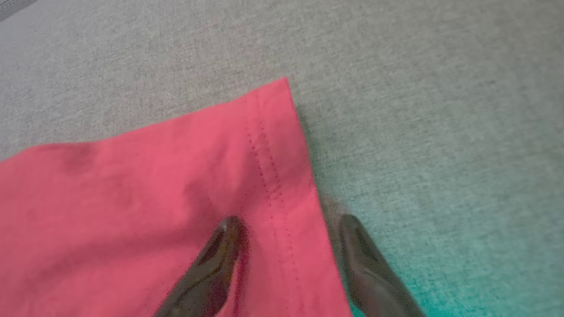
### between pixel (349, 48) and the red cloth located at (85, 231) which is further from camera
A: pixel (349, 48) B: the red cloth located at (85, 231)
A: pixel (349, 48)

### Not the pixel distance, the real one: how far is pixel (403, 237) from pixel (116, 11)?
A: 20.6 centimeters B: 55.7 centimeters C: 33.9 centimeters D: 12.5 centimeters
A: 20.6 centimeters

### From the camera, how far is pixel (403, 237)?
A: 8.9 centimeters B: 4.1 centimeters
A: 8.9 centimeters

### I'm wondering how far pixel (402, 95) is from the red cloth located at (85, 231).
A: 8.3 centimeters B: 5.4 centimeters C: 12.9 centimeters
C: 12.9 centimeters

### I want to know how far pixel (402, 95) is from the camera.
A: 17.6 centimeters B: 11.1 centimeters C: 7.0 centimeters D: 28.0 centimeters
B: 11.1 centimeters

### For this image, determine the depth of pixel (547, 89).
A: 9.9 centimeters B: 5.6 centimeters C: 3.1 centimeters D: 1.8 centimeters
A: 9.9 centimeters

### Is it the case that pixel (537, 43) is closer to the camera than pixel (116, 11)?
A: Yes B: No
A: Yes

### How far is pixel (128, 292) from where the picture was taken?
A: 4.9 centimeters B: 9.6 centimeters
B: 9.6 centimeters

